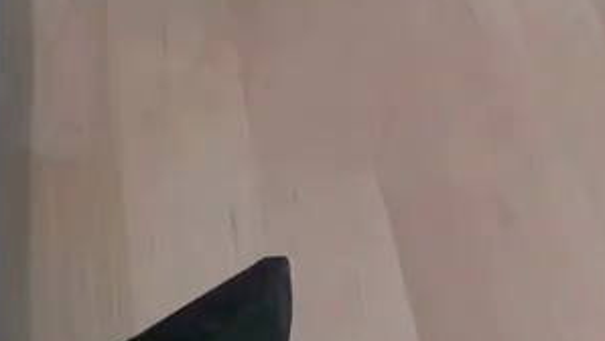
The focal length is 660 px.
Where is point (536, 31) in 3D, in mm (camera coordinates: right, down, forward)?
(115, -69, 313)

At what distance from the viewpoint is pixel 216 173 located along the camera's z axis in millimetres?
252

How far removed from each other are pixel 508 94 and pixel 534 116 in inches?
0.62

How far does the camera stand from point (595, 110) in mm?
298

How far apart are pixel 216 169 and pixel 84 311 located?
66 millimetres

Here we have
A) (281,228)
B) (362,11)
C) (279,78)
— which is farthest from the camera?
(362,11)

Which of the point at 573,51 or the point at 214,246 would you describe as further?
the point at 573,51

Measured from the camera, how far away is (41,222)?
233mm

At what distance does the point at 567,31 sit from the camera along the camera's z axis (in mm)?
317

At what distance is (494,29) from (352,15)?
70 millimetres

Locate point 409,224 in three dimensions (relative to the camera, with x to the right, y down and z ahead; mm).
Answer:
(42, 21, 255)

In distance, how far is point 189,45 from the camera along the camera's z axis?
10.81 inches

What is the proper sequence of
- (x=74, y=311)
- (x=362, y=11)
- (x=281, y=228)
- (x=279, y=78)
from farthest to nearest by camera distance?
(x=362, y=11)
(x=279, y=78)
(x=281, y=228)
(x=74, y=311)

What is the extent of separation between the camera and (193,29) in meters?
0.278

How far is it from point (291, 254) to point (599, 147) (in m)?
0.153

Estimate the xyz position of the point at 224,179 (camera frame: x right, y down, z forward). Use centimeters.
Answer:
(-2.8, 0.3, 25.1)

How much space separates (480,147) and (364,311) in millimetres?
91

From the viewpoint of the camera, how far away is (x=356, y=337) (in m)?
0.232

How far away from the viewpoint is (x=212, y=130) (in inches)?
10.20

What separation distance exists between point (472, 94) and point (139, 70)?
0.459ft

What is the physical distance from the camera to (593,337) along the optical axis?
0.246m
